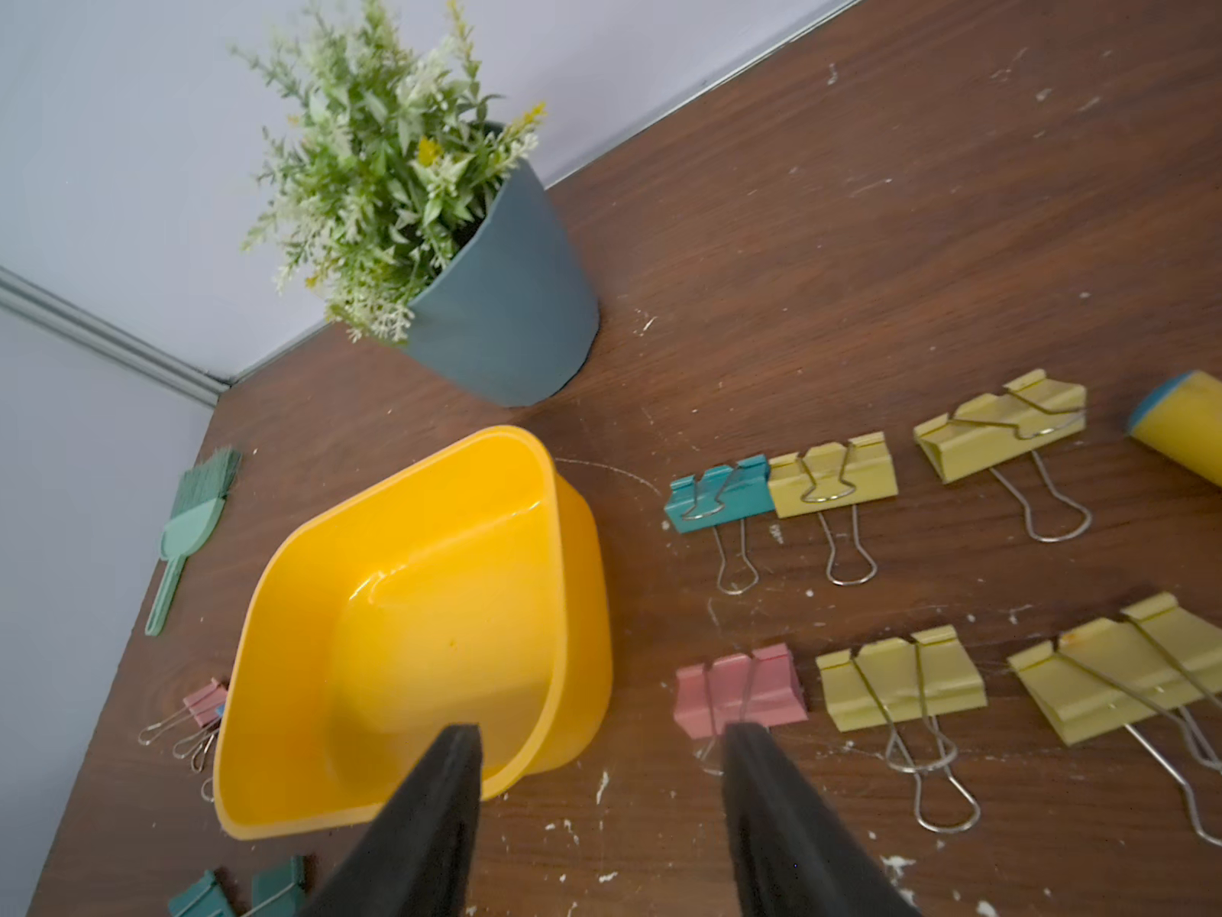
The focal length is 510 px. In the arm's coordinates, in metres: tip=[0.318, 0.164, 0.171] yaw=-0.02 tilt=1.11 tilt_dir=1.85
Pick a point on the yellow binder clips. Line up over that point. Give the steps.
Yellow binder clips: at (901, 686)
Spot straight below the gripper: (780, 788)
Offset right in the image ≈ 0.052 m
Offset up in the image ≈ 0.029 m
Image right, in the arm's axes = (cos(yaw), sin(yaw)) = (cos(-0.02), sin(-0.02)) = (1.000, -0.020)
Image up, in the arm's axes = (-sin(yaw), cos(yaw)) = (0.020, 1.000)
Move = offset right × image right + offset up × image up = 0.052 × (1.000, -0.020) + 0.029 × (0.020, 1.000) = (0.053, 0.028) m
Goal = tip + move = (0.318, 0.164) + (0.053, 0.028) = (0.371, 0.192) m
Distance to move = √(0.053² + 0.028²) = 0.060 m
Lined up before the move (within 0.02 m)? 0.060 ≥ 0.02, so no
